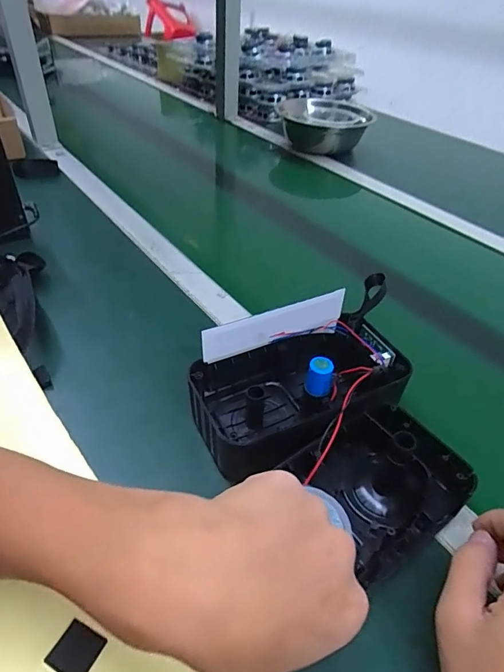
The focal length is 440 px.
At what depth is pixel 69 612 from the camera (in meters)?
0.267

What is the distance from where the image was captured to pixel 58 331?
18.20 inches

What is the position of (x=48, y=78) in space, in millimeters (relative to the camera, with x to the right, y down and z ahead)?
(-674, -856, 1444)

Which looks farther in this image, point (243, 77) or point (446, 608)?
point (243, 77)

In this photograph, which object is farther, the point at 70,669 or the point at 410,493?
the point at 410,493

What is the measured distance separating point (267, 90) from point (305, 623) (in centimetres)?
109.4

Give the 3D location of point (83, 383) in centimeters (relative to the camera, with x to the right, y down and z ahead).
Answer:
(-16.6, 4.7, 42.7)

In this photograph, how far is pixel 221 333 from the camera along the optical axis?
1.163ft

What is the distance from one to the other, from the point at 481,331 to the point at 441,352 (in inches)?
2.20

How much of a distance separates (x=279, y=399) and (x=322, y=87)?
3.189 feet

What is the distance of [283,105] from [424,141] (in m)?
0.436

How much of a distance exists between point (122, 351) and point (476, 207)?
50.01 inches

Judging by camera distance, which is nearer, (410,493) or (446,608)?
(446,608)

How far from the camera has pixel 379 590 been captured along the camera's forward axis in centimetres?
28.2

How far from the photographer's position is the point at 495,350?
43.3cm

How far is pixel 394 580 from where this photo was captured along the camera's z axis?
28.9cm

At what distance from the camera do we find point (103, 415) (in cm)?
42.0

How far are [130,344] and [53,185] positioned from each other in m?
0.429

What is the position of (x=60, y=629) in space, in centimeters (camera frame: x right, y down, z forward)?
(-11.5, 17.6, 26.1)

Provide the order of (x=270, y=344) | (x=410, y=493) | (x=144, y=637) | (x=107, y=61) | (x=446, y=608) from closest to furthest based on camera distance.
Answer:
(x=144, y=637) < (x=446, y=608) < (x=410, y=493) < (x=270, y=344) < (x=107, y=61)

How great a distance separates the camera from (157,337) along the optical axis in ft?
1.561

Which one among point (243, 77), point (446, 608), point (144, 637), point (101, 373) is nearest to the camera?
point (144, 637)

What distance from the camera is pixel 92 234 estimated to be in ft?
1.989
